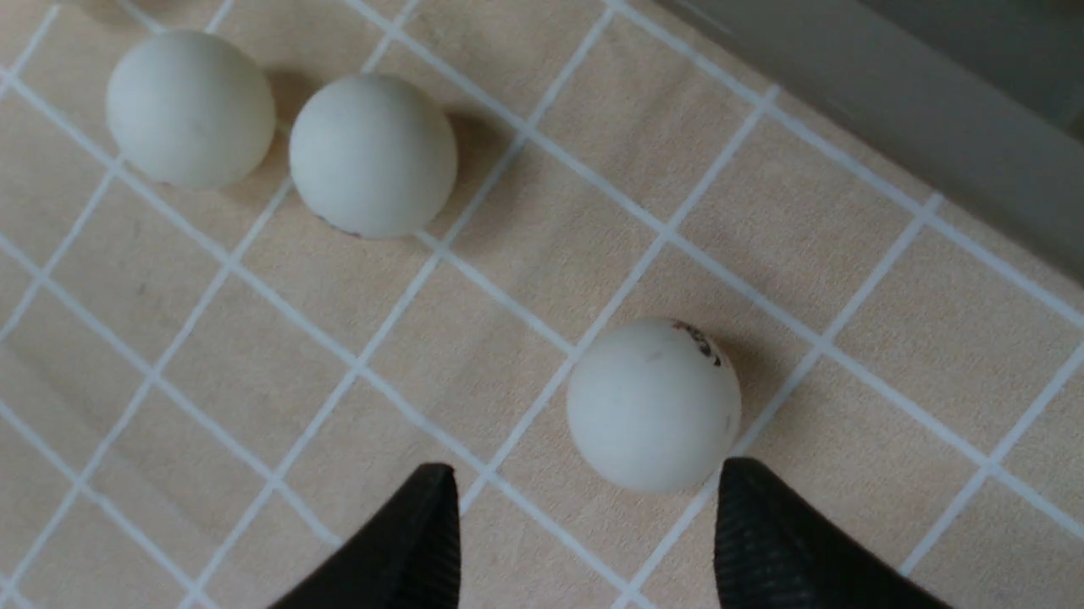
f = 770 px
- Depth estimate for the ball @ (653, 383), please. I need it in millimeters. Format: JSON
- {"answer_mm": 164}
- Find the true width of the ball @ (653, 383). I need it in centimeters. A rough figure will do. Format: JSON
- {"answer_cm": 4}
